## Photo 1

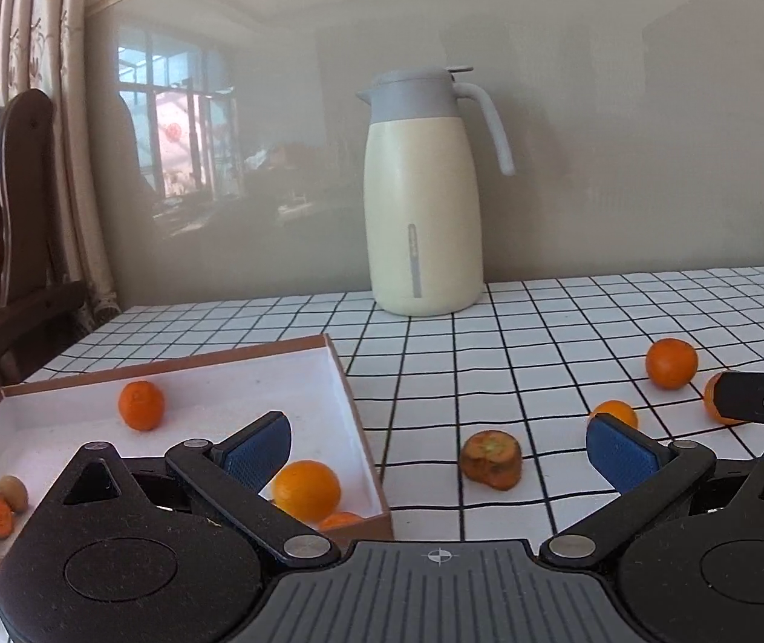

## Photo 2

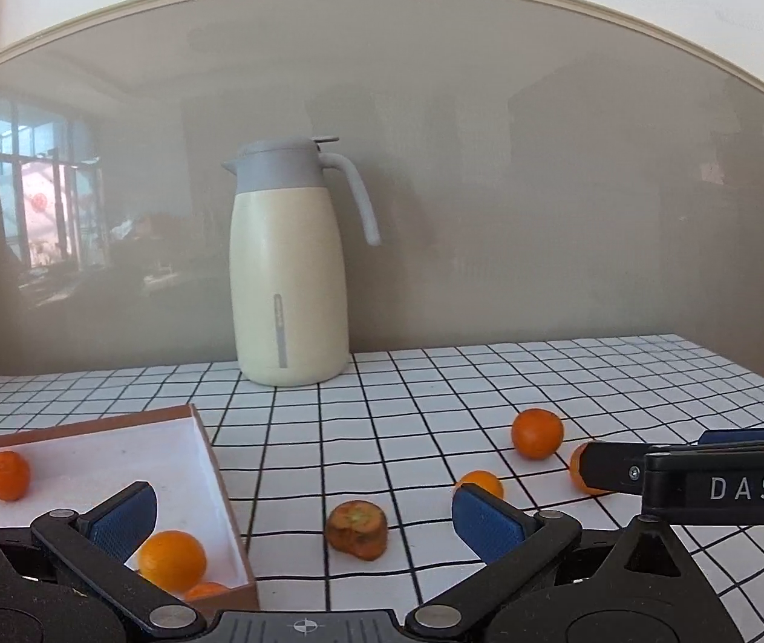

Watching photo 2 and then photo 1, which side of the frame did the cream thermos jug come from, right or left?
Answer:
left
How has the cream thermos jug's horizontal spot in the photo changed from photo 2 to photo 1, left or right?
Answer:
right
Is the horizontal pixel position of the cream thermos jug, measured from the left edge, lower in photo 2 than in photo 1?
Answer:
yes
